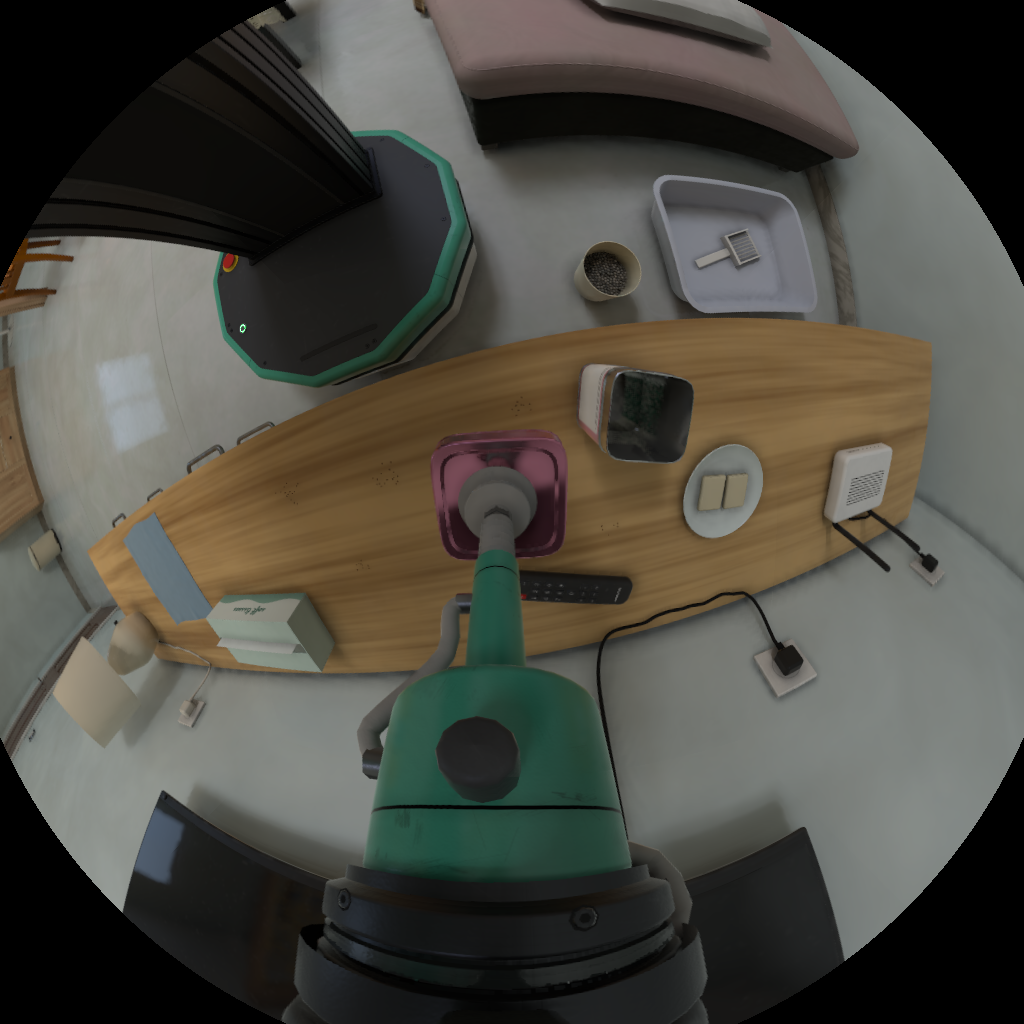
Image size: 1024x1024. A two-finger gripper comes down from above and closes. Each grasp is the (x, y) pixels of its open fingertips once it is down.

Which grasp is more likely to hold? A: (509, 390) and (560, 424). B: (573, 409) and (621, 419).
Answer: B

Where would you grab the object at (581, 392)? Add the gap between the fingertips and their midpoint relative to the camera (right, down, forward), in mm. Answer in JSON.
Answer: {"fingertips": [[575, 386], [620, 421]], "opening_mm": 51, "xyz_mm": [73, -91, 268]}

